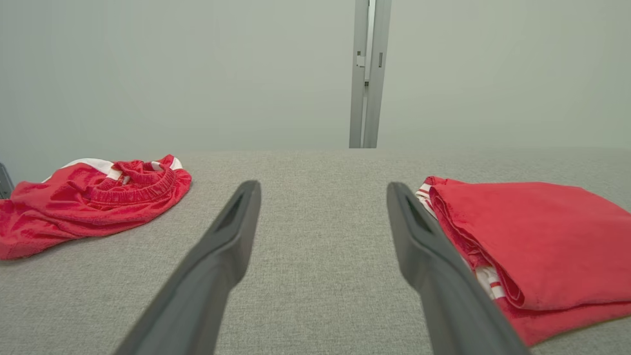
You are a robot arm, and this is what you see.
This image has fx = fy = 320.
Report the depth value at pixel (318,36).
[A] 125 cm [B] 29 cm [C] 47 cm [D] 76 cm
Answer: [D] 76 cm
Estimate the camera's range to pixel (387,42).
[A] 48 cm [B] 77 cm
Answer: [B] 77 cm
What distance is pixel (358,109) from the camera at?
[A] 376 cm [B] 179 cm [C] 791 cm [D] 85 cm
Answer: [D] 85 cm
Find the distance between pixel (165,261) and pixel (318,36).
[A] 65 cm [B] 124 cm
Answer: [A] 65 cm
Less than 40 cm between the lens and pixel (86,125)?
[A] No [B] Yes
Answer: [A] No
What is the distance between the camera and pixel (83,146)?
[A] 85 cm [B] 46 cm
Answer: [A] 85 cm
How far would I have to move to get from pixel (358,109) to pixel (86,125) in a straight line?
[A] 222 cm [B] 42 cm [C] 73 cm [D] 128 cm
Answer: [C] 73 cm
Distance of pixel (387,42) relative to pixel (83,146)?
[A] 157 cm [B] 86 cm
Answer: [B] 86 cm
